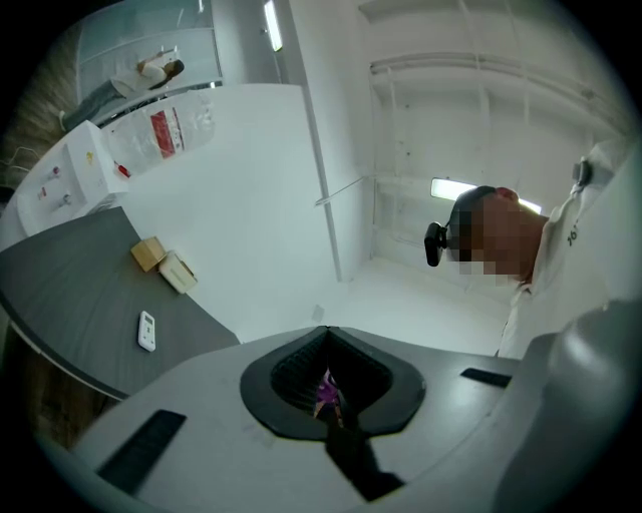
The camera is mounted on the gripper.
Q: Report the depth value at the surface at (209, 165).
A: Around 649 millimetres.
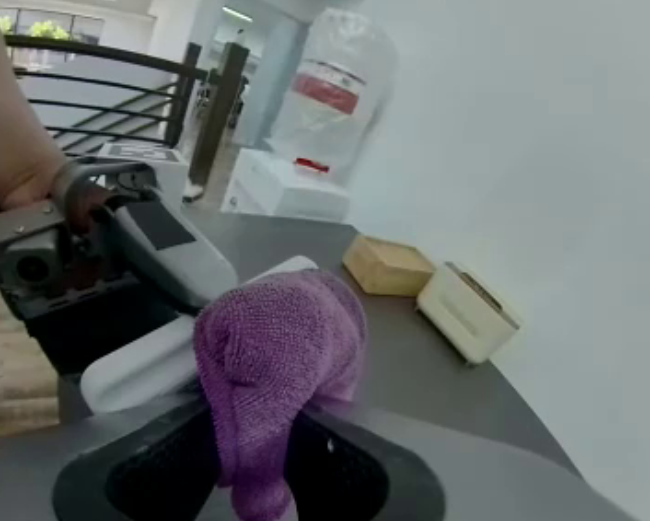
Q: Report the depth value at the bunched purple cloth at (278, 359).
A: Around 84 millimetres.
